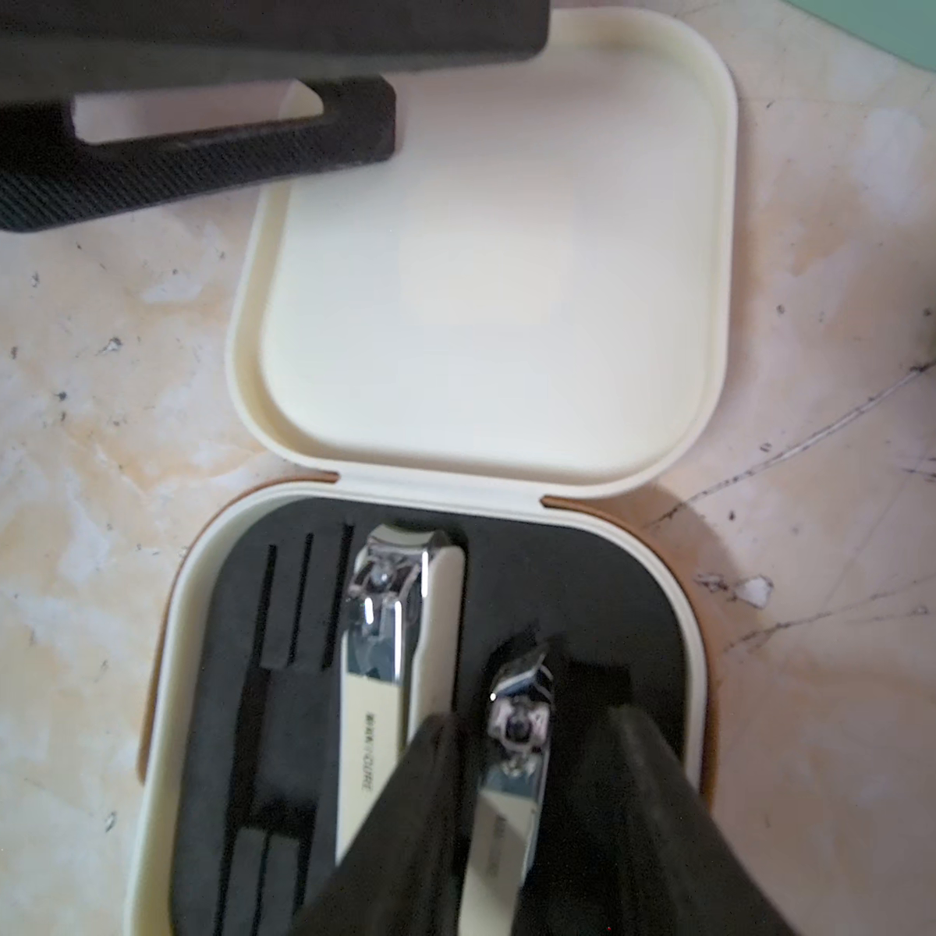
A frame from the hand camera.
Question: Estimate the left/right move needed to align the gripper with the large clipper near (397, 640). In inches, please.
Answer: Left 1.0 inches.

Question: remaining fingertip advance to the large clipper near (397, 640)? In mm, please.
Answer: Roughly 13 millimeters.

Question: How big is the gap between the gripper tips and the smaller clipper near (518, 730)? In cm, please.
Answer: Roughly 0.5 centimeters.

